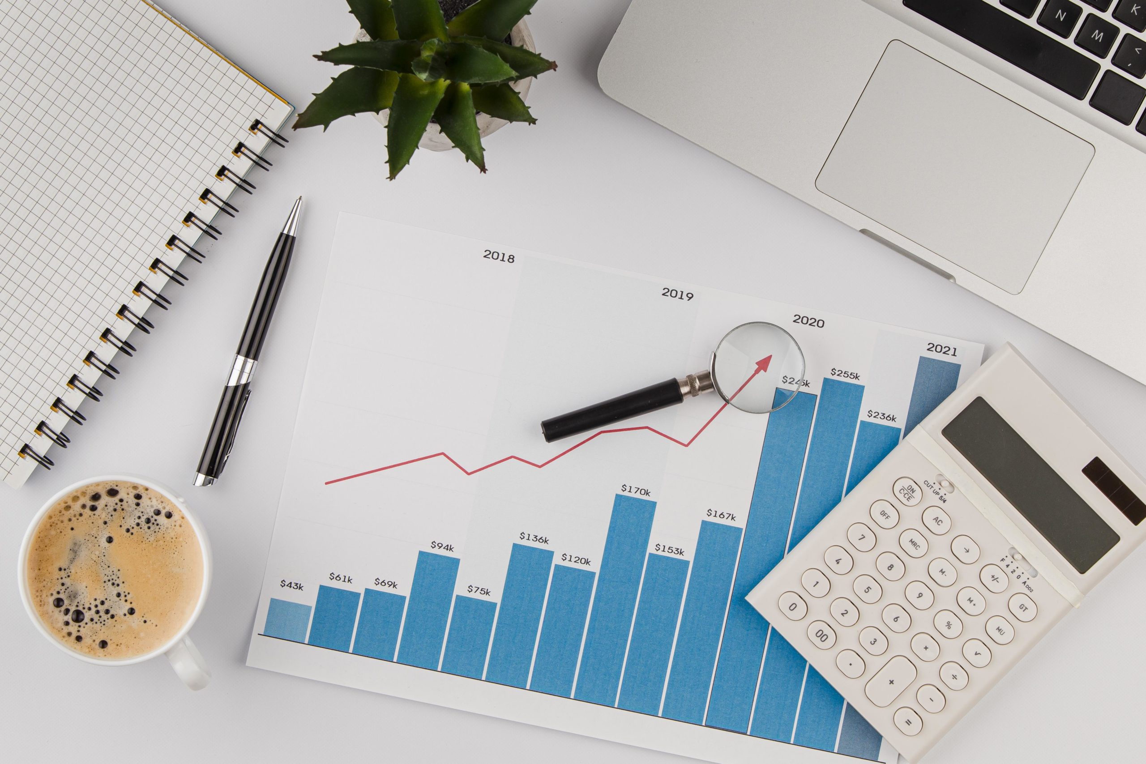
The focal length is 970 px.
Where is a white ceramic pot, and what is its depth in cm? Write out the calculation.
Pixel: (483, 119)
Endpoints: (384, 126), (535, 50)
Apparent size = √((535 − 384)² + (126 − 50)²) = 169 px
True size ≈ 7.0 cm
Distance from the camera = focal length × true size / apparent size = 970 × 7.0 / 169 = 40.2 cm
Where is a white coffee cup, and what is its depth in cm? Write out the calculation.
Pixel: (179, 640)
Endpoints: (53, 496), (209, 679)
Apparent size = √((209 − 53)² + (679 − 496)²) = 240 px
True size ≈ 10.2 cm
Distance from the camera = focal length × true size / apparent size = 970 × 10.2 / 240 = 41.2 cm
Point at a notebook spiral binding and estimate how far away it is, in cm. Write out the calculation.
Pixel: (152, 294)
Endpoints: (32, 459), (269, 130)
Apparent size = √((269 − 32)² + (459 − 130)²) = 405 px
True size ≈ 18.5 cm
Distance from the camera = focal length × true size / apparent size = 970 × 18.5 / 405 = 44.3 cm
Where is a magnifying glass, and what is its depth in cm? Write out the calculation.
Pixel: (727, 373)
Endpoints: (541, 431), (802, 353)
Apparent size = √((802 − 541)² + (431 − 353)²) = 272 px
True size ≈ 12.5 cm
Distance from the camera = focal length × true size / apparent size = 970 × 12.5 / 272 = 44.6 cm
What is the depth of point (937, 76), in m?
0.424
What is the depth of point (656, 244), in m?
0.451
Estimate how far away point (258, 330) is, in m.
0.444
